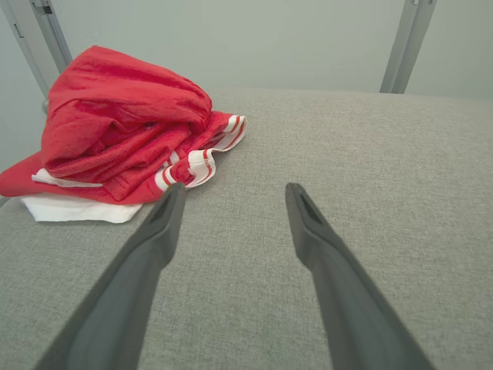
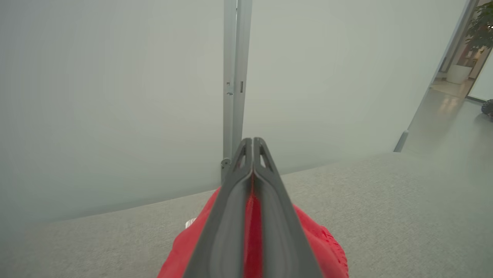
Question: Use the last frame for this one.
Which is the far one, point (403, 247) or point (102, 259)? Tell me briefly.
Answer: Depth comparison of point (403, 247) and point (102, 259): the farther is point (403, 247).

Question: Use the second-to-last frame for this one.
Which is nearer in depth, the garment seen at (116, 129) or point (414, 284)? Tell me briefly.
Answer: Weighing the garment seen at (116, 129) against point (414, 284) for camera distance, the nearer is point (414, 284).

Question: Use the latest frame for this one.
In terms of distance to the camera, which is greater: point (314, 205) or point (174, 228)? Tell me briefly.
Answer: When point (314, 205) and point (174, 228) are compared by camera distance, the farther is point (314, 205).

